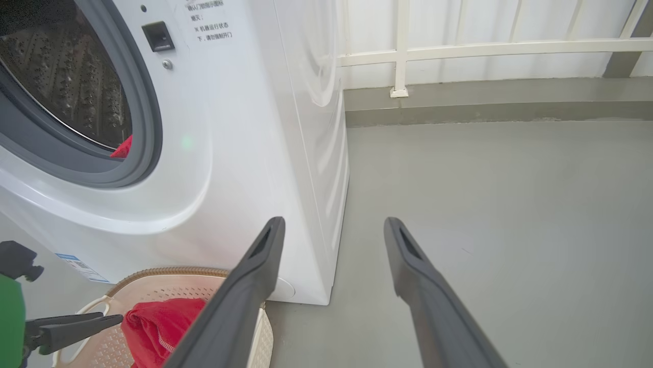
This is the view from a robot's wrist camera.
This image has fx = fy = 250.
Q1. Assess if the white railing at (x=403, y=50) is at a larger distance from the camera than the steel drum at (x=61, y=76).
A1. yes

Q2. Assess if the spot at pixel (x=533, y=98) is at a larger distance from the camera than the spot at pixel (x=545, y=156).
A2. yes

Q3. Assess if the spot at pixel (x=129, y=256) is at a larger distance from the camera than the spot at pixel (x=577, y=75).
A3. no

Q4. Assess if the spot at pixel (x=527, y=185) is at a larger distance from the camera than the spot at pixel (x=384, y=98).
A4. no

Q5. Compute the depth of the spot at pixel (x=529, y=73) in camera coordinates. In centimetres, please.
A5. 93.1 cm

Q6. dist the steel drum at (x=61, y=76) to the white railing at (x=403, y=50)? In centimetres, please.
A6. 90.3 cm

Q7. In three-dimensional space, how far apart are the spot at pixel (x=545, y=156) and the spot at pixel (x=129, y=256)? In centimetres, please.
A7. 102.0 cm

